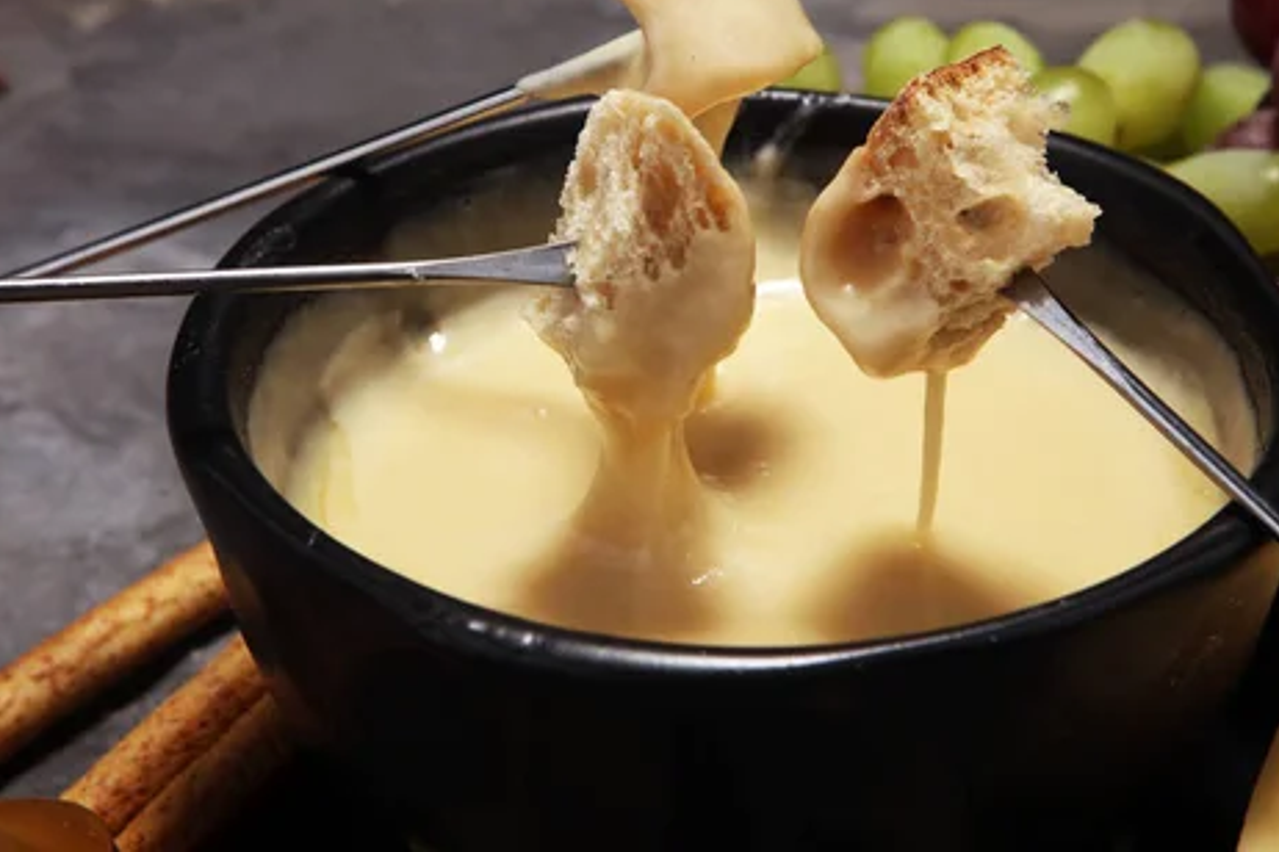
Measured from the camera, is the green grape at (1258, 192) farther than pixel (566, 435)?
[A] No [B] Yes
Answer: B
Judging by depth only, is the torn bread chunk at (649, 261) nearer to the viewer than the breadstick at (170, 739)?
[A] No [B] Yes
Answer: B
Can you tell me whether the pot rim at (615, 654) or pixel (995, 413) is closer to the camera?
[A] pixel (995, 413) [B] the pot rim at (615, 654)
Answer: B
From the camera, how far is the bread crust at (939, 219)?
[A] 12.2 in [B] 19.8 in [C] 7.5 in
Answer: A
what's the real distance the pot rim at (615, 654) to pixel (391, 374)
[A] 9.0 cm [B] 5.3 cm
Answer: A
